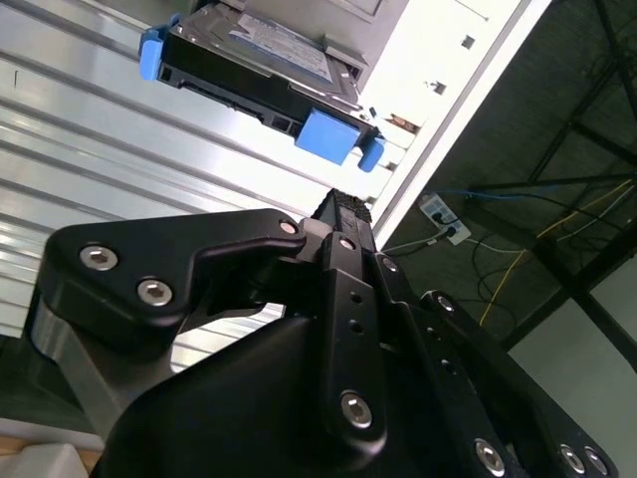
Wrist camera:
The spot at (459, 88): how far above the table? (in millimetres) 0
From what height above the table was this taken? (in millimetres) 341
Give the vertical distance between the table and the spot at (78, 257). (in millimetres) 282
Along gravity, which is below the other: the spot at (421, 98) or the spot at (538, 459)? spot at (421, 98)
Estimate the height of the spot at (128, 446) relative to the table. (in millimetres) 312
